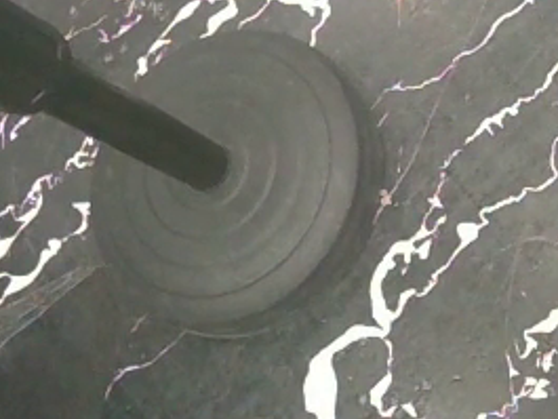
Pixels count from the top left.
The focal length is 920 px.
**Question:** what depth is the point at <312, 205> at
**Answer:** The point at <312, 205> sits about 297 millimeters away.

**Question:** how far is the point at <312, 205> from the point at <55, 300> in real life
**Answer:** About 173 millimeters apart.

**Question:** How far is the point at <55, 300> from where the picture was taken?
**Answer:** The point at <55, 300> sits about 129 millimeters away.

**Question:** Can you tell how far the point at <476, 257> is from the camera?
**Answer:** 288 millimeters.

